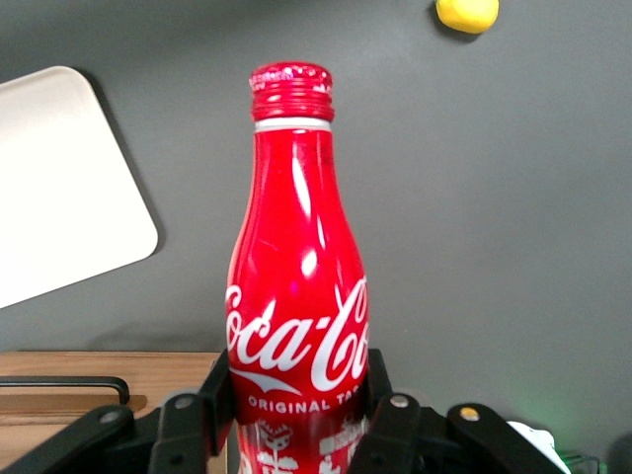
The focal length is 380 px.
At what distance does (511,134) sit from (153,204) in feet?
1.722

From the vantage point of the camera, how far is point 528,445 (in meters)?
0.087

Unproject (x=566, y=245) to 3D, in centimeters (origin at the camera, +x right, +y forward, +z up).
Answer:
(39.0, 59.9, -1.2)

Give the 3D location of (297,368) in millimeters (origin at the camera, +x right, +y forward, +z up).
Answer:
(-7, 110, -38)

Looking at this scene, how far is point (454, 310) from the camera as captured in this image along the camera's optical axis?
60.8 cm

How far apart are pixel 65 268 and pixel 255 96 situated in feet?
1.814

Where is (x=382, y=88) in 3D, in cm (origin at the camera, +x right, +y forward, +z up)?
(8.6, 52.5, 20.7)

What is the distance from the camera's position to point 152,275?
1.820ft

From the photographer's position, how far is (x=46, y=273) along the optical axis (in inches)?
21.24

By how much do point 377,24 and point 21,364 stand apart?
681mm

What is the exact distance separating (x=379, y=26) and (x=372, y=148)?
0.161 metres

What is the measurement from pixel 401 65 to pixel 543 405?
2.028 ft

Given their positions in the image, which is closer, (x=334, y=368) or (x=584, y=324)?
(x=334, y=368)

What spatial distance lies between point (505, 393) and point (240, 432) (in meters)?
0.659

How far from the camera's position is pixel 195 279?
0.562m

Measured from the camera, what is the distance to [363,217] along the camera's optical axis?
563mm

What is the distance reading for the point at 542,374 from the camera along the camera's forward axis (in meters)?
0.649

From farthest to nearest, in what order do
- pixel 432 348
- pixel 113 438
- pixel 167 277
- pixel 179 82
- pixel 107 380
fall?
1. pixel 432 348
2. pixel 167 277
3. pixel 179 82
4. pixel 107 380
5. pixel 113 438

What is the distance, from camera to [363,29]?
506 millimetres

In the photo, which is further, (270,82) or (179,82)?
(179,82)

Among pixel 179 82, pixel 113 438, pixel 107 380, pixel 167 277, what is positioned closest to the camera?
pixel 113 438

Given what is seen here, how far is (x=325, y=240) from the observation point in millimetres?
114

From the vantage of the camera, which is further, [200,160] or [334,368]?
[200,160]
